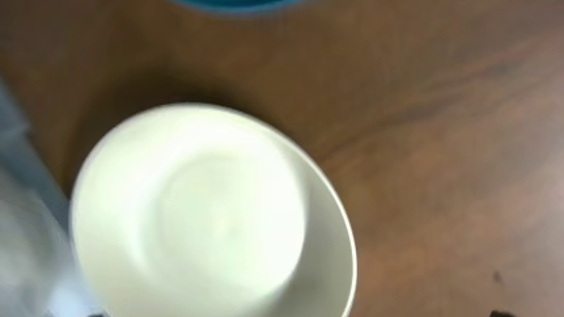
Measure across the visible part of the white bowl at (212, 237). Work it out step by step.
Real size: about 20.0 cm
Edge pixels: (76, 183), (351, 300)
Size in the image = sqrt((351 - 76)^2 + (300 - 183)^2) = 299 px
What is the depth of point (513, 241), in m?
0.282
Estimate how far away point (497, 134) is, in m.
0.264
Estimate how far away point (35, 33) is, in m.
0.307
